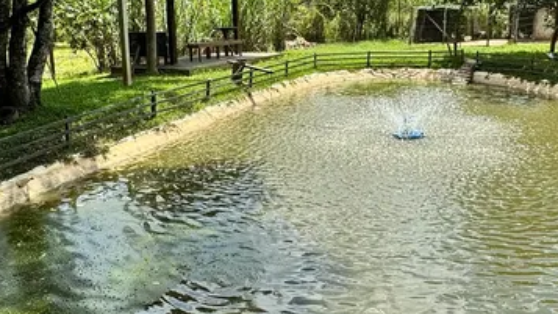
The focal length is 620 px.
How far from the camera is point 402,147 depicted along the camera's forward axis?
38.7 ft

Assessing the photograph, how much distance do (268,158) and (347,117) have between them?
4.15 meters

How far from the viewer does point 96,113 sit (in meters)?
11.6

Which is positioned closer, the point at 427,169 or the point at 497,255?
the point at 497,255

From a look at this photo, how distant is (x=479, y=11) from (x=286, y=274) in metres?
26.4

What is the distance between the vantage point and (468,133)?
12740 millimetres

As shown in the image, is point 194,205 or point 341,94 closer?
point 194,205

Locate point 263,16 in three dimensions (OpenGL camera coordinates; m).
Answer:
(-0.61, 5.95, -25.75)

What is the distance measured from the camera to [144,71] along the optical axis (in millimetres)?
18459

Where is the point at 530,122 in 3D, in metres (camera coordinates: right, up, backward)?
(5.62, 0.77, -13.41)

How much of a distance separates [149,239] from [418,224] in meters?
3.27

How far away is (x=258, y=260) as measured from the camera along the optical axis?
7.02 metres

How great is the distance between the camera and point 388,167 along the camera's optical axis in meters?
10.5

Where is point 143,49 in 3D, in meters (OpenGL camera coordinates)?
(-4.09, 3.35, -19.16)

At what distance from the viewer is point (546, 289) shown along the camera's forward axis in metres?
5.88

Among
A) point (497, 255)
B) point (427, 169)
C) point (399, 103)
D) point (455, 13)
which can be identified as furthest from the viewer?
point (455, 13)

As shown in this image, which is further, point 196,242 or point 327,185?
point 327,185

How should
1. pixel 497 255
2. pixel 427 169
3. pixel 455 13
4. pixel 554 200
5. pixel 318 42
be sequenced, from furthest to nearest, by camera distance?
pixel 318 42 > pixel 455 13 > pixel 427 169 > pixel 554 200 > pixel 497 255

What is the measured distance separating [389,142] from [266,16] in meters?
15.0

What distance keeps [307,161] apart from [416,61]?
13.4 meters

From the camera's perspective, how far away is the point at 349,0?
32.4 meters

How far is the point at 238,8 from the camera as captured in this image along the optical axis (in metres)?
23.4

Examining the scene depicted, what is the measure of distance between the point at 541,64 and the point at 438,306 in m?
14.8
